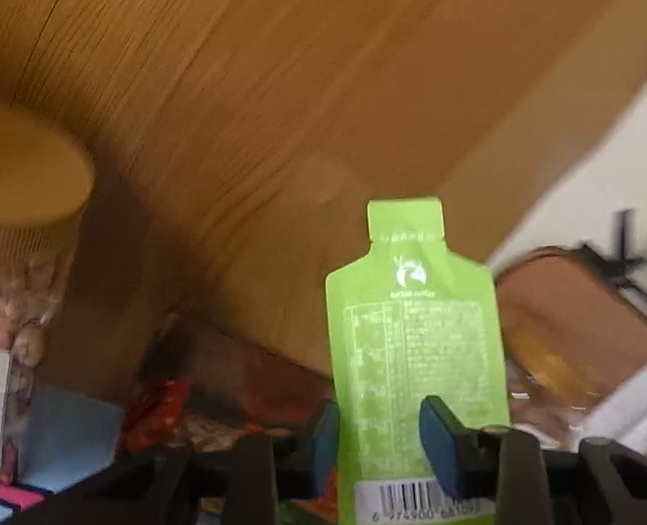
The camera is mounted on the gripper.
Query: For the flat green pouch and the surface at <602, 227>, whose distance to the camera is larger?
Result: the surface at <602, 227>
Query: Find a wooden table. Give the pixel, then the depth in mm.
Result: <312, 59>, 235 mm
